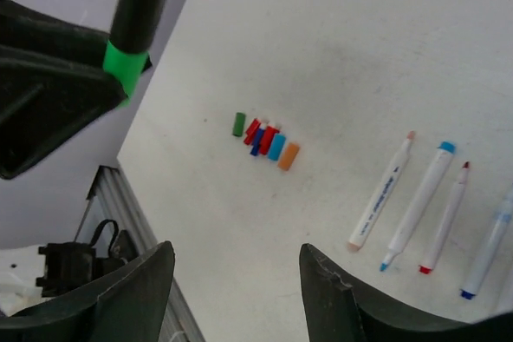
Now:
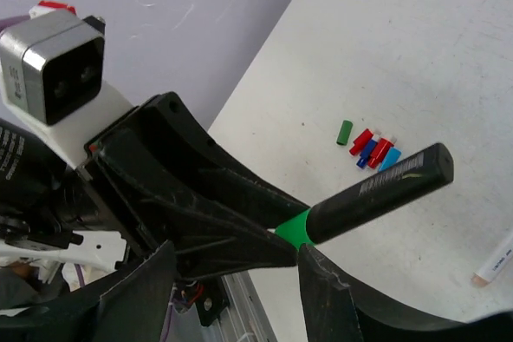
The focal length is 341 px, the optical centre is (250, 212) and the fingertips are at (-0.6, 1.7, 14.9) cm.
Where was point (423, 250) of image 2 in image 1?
[310, 226]
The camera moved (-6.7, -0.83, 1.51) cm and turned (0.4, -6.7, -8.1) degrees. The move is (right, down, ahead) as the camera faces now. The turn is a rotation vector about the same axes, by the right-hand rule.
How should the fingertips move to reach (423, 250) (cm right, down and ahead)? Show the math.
In image 1: (310, 226)
Lens distortion: small
With the camera's turn undone = (310, 226) rotated by (-0.4, 6.7, 8.1) degrees = (349, 240)
Disparity in x = 349 - 423 = -74 px
Pixels from centre = 349 - 250 = 99 px
Depth = (focal length * move right - pixels from centre * move ahead) / disparity = (341 * (-6.7) - 99 * 1.51) / (-74) = (-2284.7 - 149.49) / (-74) = -2434.19 / (-74) = 32.9 cm
Right of the camera ~ 16.9 cm
Down from the camera ~ 3.7 cm
Offset = (right, down, depth) - fingertips = (16.9, 3.7, 32.9) - (-0.6, 1.7, 14.9) = (17.5, 2.0, 18.0) cm
If I closed now, would that point be between the fingertips? no
